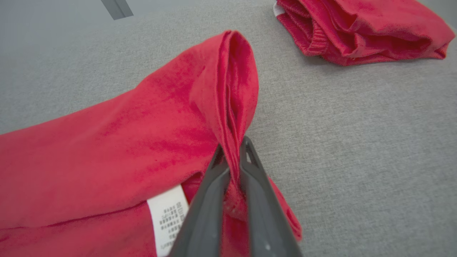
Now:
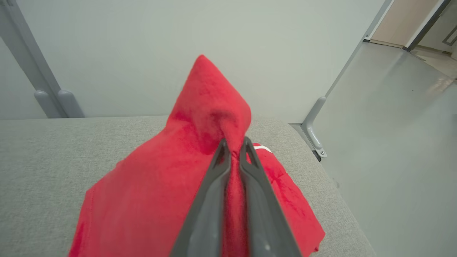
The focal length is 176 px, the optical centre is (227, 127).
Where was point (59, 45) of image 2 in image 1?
out of view
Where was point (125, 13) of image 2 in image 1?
out of view
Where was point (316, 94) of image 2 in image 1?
out of view
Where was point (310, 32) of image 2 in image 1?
out of view
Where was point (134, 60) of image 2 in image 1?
out of view
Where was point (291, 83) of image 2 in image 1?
out of view
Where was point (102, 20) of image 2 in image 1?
out of view
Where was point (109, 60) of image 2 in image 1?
out of view
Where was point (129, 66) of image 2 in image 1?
out of view
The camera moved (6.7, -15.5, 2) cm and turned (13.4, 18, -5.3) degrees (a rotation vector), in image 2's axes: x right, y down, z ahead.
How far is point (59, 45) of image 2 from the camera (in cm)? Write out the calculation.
In image 1: out of view, so can't triangulate
Depth ≈ 43.4 cm
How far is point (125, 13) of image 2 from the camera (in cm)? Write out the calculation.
In image 1: out of view, so can't triangulate
Depth ≈ 41.8 cm
